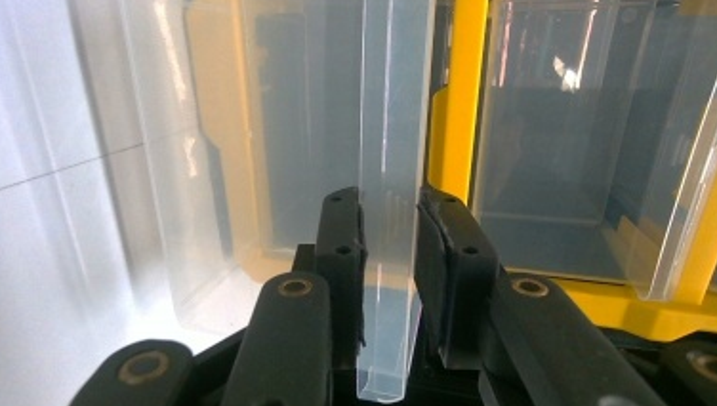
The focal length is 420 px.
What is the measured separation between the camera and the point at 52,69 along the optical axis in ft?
0.396

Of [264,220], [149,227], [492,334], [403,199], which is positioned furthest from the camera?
[264,220]

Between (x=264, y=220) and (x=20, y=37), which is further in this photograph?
(x=264, y=220)

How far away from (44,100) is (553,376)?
0.470 feet

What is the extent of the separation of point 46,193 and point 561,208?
232 millimetres

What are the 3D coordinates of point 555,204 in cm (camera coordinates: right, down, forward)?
(10.9, 0.1, 23.0)

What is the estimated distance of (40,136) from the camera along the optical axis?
11.9cm

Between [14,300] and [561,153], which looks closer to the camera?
[14,300]

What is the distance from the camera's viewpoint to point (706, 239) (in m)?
0.154

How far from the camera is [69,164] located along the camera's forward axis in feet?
0.420

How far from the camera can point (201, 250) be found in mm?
197

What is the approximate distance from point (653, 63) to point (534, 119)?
0.181 ft

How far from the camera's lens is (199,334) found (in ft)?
0.657

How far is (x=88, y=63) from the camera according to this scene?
0.432 ft

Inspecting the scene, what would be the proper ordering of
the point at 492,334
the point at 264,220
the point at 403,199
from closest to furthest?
the point at 492,334, the point at 403,199, the point at 264,220

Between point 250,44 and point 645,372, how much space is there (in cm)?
17.0

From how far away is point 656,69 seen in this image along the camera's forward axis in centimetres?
19.3

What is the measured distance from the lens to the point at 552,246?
211 mm

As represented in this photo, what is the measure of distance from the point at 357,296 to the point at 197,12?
147mm

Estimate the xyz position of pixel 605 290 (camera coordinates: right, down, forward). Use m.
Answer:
(0.105, 0.037, 0.175)

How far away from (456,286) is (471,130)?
101 mm

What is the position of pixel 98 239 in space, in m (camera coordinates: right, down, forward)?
(-0.089, 0.012, 0.140)

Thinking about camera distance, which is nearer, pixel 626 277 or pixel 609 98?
pixel 626 277
